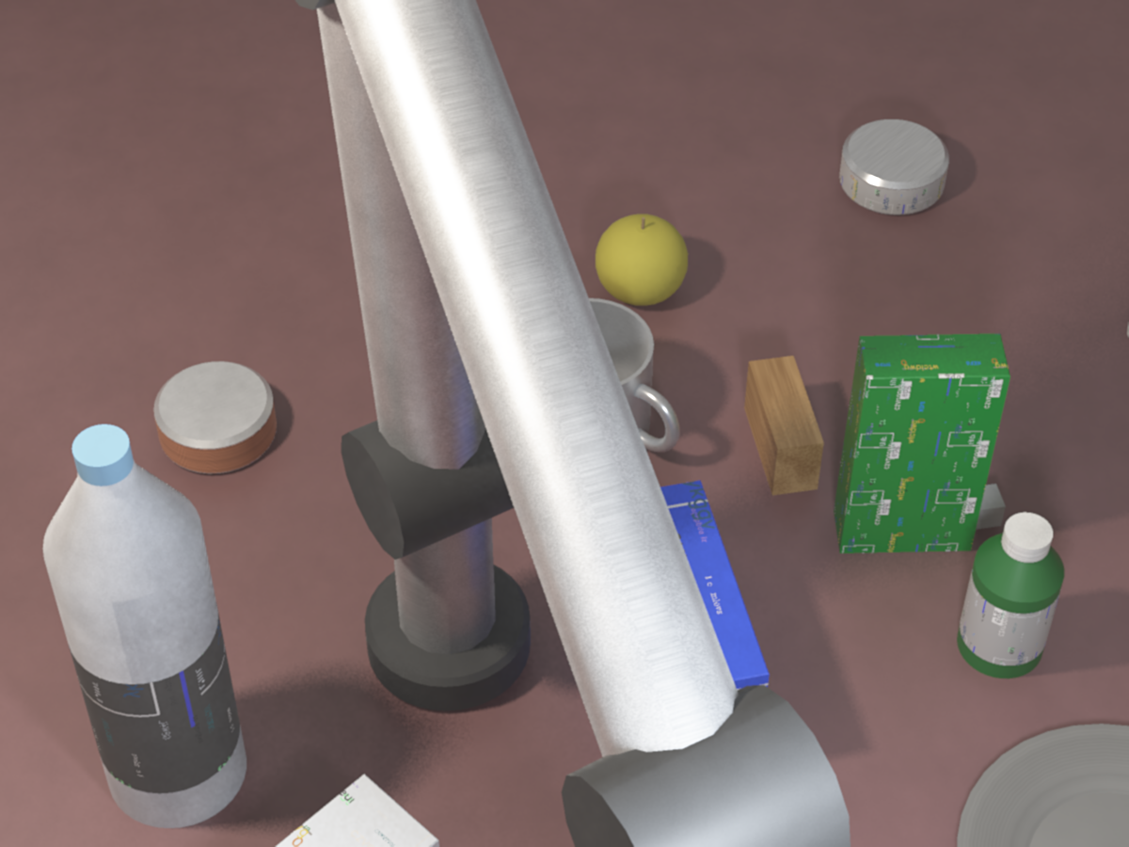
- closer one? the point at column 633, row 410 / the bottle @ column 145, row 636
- The bottle @ column 145, row 636.
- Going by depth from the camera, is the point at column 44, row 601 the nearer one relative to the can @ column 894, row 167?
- Yes.
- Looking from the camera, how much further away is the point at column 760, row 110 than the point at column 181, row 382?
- 26 centimeters.
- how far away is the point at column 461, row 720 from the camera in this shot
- 140 centimeters.
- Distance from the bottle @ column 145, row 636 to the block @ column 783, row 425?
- 51 centimeters.
